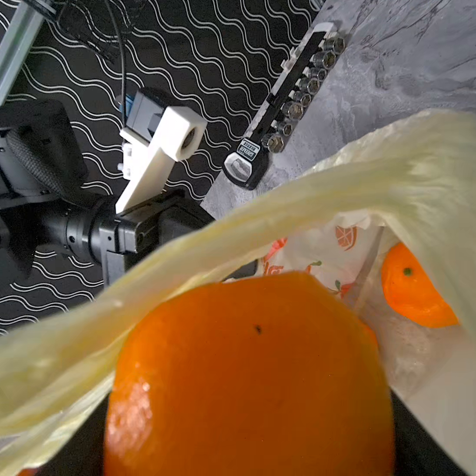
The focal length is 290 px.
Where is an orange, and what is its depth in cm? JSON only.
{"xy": [251, 387], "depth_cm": 5.9}
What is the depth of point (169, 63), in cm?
57.3
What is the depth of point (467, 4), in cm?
36.8
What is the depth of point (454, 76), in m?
0.348
